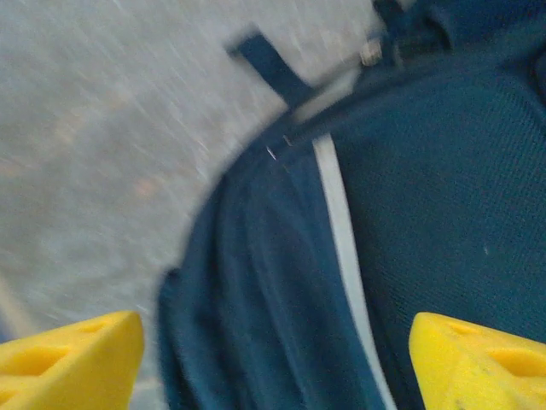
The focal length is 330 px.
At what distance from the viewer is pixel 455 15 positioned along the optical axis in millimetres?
206

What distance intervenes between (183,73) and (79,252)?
20.0 cm

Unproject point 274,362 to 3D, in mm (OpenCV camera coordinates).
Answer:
(-1, 89, 184)

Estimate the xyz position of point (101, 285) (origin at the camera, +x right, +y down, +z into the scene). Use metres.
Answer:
(-0.164, 0.078, 0.311)

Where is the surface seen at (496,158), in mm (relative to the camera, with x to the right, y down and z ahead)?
(105, -21, 158)

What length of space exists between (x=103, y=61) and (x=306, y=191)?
0.296 m

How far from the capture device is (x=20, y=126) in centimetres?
35.6

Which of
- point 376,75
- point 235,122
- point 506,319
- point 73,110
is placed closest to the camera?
point 506,319

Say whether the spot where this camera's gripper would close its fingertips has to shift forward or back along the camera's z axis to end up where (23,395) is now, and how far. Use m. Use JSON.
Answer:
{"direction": "back", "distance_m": 0.038}

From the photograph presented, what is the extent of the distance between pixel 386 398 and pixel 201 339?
10.1cm

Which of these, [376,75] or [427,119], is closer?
[427,119]

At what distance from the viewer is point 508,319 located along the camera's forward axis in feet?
0.500

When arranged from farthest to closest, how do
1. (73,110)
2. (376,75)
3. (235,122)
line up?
(73,110) → (235,122) → (376,75)

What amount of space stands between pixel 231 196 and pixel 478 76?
14.2cm

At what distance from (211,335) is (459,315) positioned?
5.10 inches

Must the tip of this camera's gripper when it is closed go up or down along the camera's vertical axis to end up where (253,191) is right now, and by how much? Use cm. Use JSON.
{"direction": "up", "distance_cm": 4.1}

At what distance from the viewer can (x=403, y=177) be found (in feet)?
0.532

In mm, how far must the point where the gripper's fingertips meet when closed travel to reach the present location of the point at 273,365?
106

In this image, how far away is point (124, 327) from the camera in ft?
0.273

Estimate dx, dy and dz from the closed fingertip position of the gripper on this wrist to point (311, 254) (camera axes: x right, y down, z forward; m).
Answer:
(0.017, -0.009, 0.076)

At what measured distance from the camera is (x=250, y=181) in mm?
193

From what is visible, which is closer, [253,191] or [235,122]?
[253,191]

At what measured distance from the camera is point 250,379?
18.7 cm

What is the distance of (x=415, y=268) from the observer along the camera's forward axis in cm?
15.7

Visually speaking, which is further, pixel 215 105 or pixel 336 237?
pixel 215 105

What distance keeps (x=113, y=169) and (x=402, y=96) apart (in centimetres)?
27.3

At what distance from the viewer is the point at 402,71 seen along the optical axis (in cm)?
18.4
